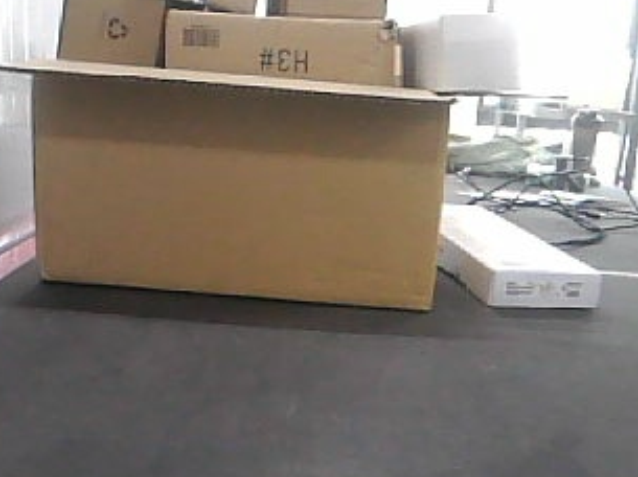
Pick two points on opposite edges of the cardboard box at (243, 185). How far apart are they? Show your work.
Actual span: about 43.4 cm
Edge pixels: (34, 168), (439, 201)
Span in pixels = sqrt((439 - 34)^2 + (201 - 168)^2) = 406 px
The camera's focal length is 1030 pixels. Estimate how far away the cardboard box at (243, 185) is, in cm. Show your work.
Depth = focal length * actual span / span in pixels = 1030 * 43.4 / 406 = 110.1 cm
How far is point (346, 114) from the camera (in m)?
1.077
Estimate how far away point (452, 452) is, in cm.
73.6
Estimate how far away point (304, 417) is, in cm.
78.5
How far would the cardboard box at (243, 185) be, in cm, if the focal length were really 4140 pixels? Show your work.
Depth = focal length * actual span / span in pixels = 4140 * 43.4 / 406 = 442.6 cm
